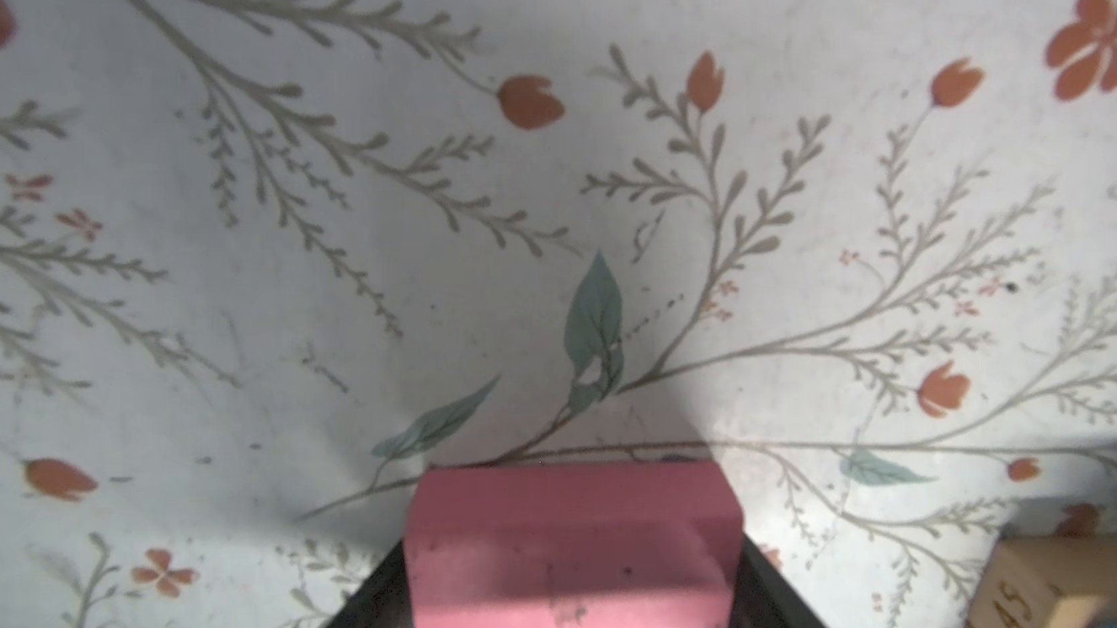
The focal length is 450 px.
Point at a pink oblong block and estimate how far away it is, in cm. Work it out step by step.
Location: (560, 552)
Endpoints: (406, 561), (741, 545)
Size in pixels = sqrt((741 - 406)^2 + (561 - 545)^2) = 335 px
Physical size ≈ 6.0 cm
Distance = focal length * physical size / size in pixels = 450 * 6.0 / 335 = 8.1 cm
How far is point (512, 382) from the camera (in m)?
0.09
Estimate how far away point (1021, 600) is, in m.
0.10
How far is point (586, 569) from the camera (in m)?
0.08
